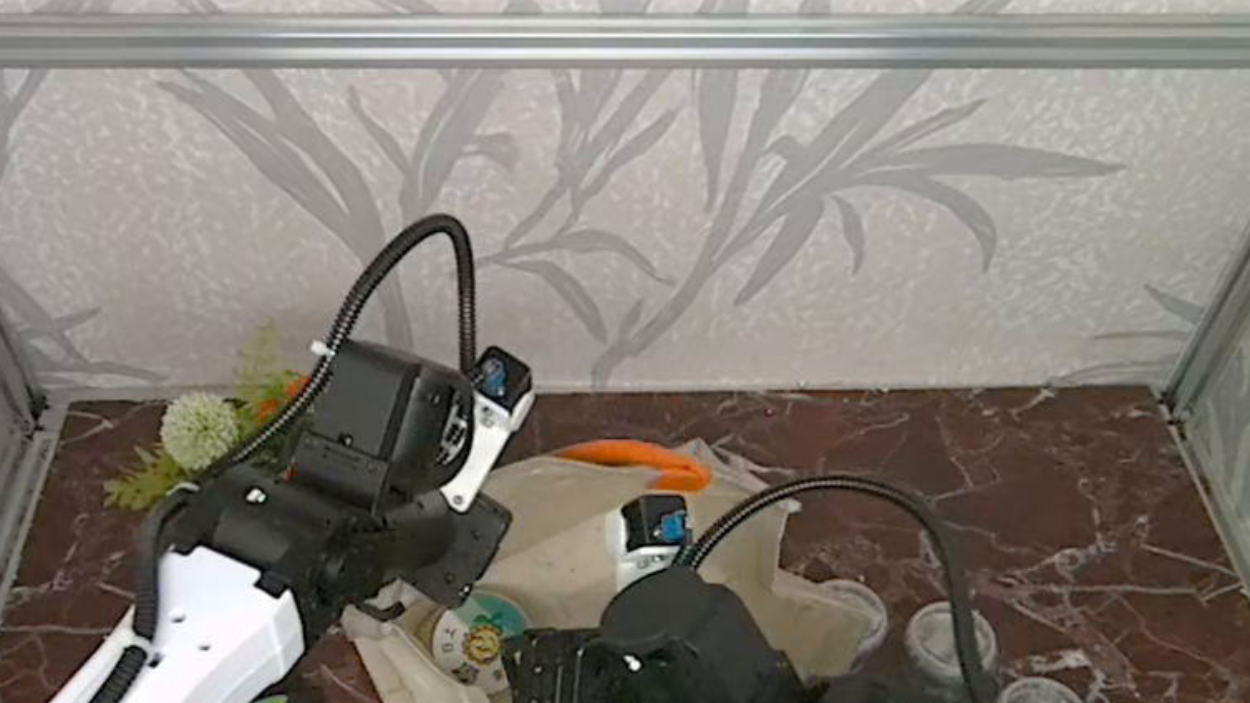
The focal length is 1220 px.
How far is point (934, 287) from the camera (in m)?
1.186
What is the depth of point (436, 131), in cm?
104.9
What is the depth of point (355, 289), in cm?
61.4
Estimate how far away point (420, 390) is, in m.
0.615
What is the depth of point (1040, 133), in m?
1.061
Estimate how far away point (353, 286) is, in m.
0.616
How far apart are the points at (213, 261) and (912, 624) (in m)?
0.710
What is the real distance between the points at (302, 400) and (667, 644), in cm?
22.0
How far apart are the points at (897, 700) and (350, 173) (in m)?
0.717
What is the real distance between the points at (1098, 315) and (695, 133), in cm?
46.8
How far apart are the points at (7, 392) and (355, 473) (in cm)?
77.5
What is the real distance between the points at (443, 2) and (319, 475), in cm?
51.6
